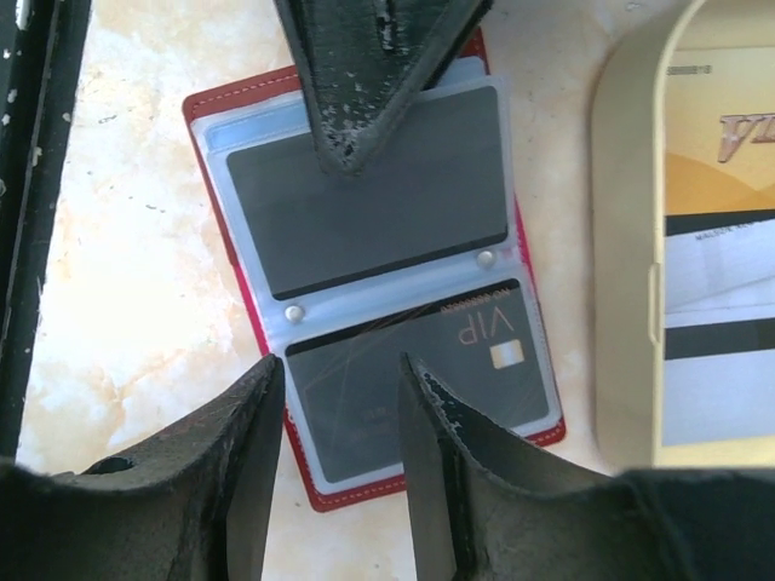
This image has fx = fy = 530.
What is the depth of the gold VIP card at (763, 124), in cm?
17.8
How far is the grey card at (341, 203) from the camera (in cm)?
17.7
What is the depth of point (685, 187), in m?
0.179
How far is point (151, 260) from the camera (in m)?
0.184
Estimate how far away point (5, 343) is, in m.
0.186
